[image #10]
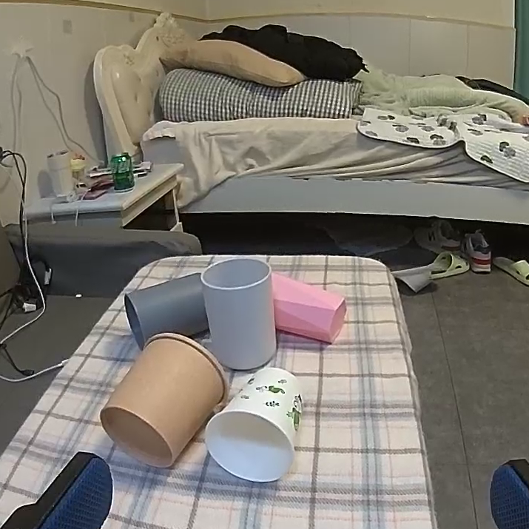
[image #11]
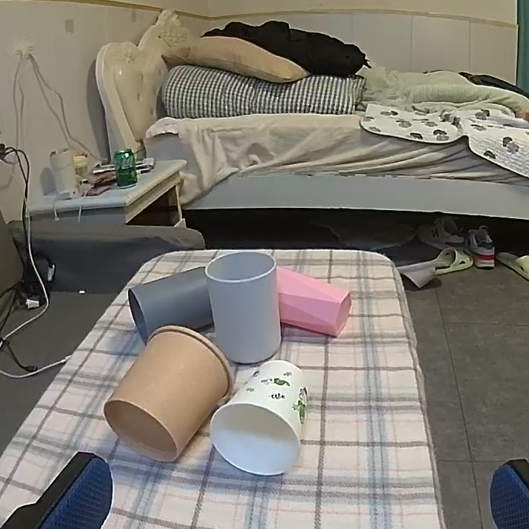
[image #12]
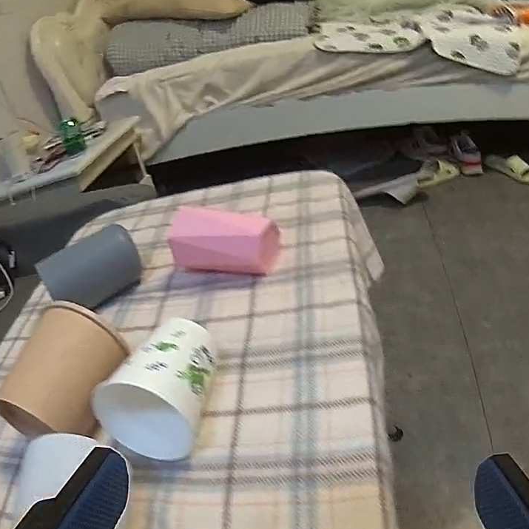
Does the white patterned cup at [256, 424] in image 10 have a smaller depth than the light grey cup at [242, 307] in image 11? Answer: yes
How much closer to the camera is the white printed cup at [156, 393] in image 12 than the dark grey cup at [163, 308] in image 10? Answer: 23.9 cm
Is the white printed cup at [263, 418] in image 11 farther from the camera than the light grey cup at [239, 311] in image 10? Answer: no
